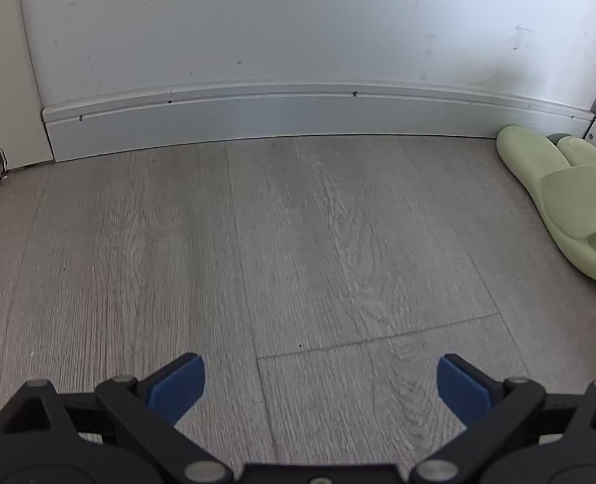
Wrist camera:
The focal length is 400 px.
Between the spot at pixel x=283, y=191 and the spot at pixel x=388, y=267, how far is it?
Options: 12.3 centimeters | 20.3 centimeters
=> 12.3 centimeters
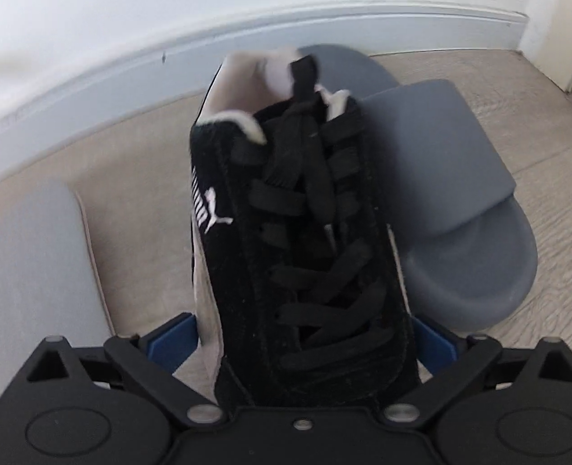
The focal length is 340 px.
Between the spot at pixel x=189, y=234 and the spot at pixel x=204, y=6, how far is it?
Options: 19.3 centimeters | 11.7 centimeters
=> 19.3 centimeters
